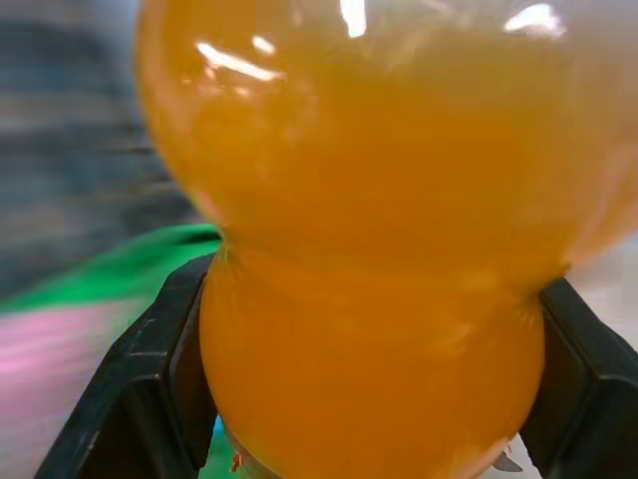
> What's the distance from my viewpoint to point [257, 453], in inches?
I'd say 2.5 in.
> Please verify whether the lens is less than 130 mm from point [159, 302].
yes
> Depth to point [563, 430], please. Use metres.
Maybe 0.064 m.
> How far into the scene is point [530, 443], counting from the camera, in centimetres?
Estimated at 7.1 cm.
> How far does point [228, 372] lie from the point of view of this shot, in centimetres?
Estimated at 6.3 cm.
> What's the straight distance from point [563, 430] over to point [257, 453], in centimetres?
It's about 5.0 cm.
